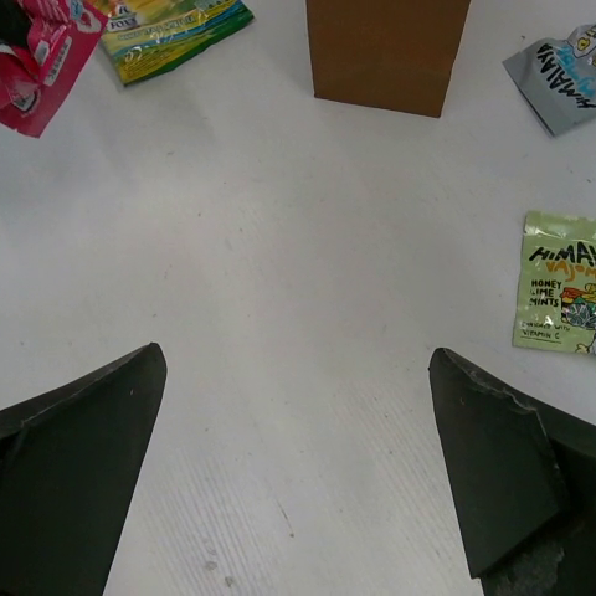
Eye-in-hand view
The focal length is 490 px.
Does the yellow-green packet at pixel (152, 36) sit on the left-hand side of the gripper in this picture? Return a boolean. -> true
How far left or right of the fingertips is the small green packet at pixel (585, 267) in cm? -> right by 20.2 centimeters
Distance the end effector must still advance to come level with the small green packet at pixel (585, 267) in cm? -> 16.4 centimeters
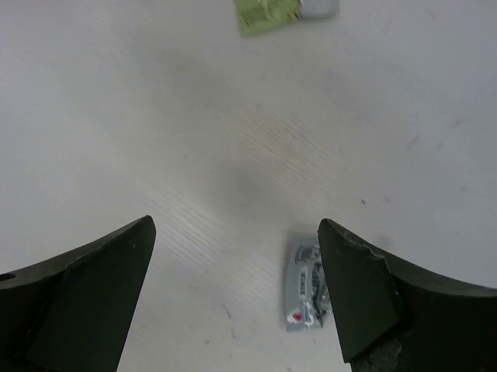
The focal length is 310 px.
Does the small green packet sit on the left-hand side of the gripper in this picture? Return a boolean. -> false
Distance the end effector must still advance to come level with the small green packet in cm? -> 19.8 centimeters
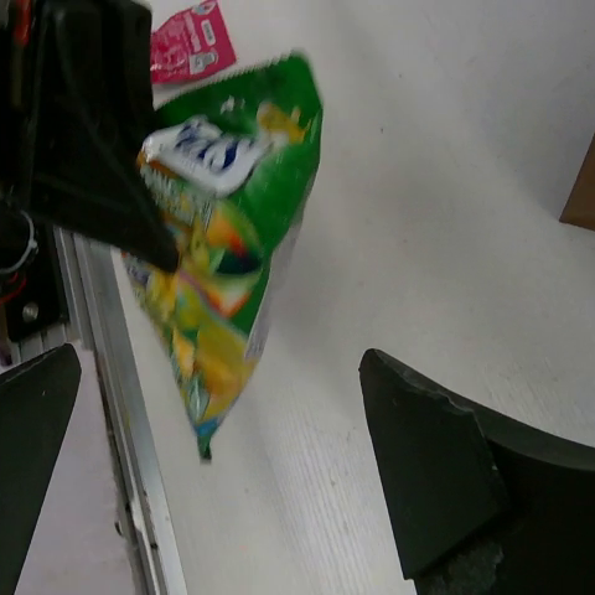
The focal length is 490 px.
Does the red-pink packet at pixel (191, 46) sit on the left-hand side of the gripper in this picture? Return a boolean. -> true
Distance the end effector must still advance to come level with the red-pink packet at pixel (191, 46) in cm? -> 41.2 centimeters
